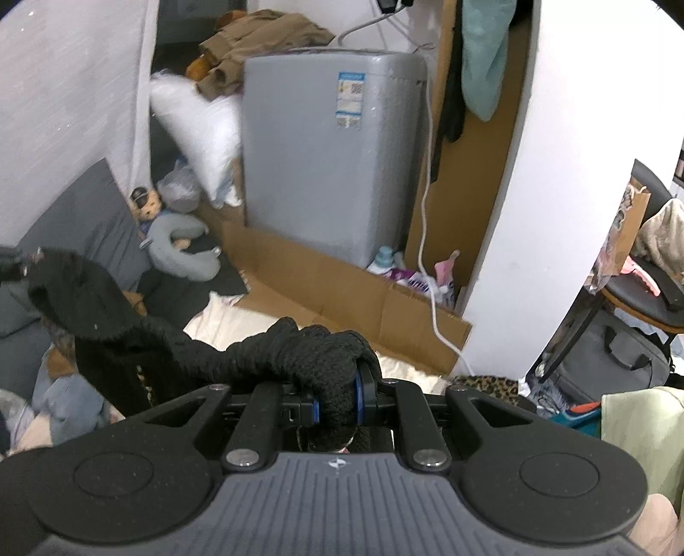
closest to cam between the surface at (x=337, y=271) and the surface at (x=214, y=247)?
Answer:
The surface at (x=337, y=271)
What's the depth of the surface at (x=379, y=81) in this frame?
Answer:
61.1 cm
Which of the surface at (x=235, y=143) and the surface at (x=531, y=336) is the camera farther from?
Answer:
The surface at (x=235, y=143)
